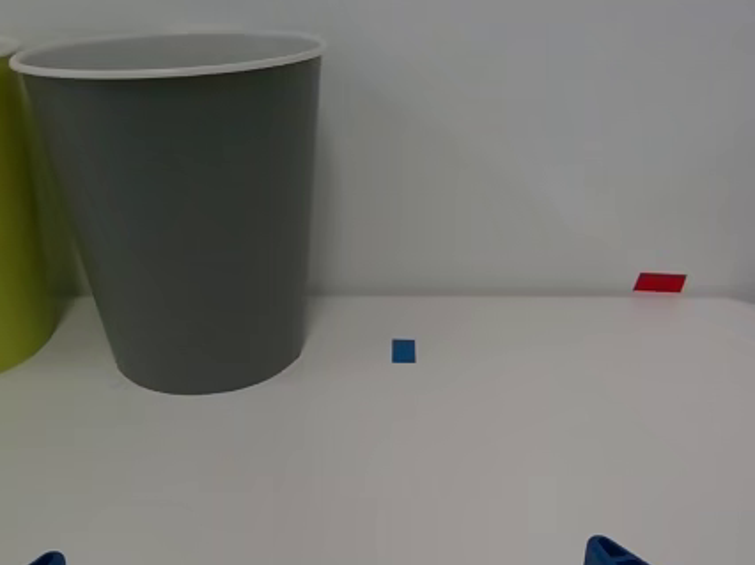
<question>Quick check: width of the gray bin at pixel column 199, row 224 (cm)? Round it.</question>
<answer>About 17 centimetres.</answer>
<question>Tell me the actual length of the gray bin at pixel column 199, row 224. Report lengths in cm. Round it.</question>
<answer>Around 28 centimetres, longest side.</answer>
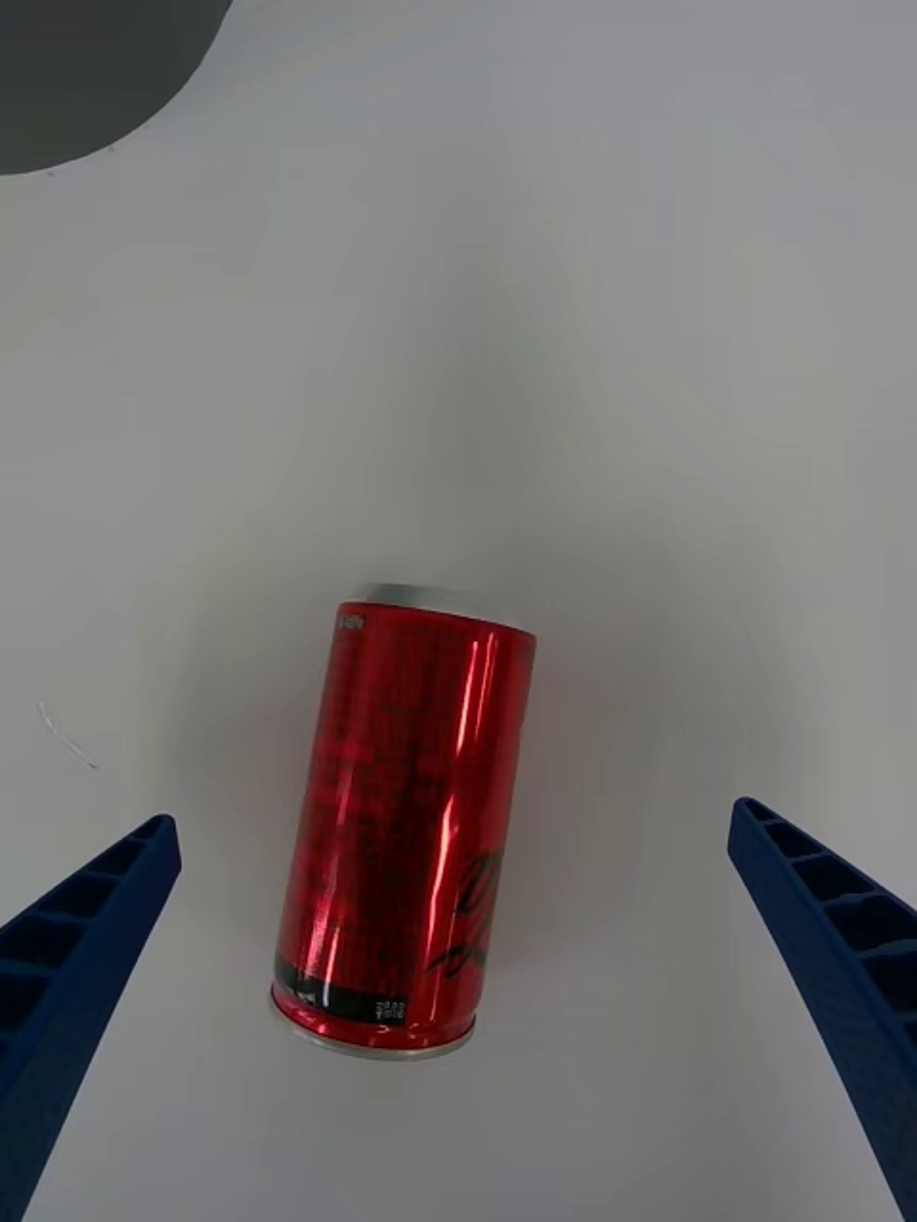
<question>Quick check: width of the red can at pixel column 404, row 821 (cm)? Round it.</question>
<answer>About 5 centimetres.</answer>
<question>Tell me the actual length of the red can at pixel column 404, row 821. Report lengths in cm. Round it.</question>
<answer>Around 12 centimetres, longest side.</answer>
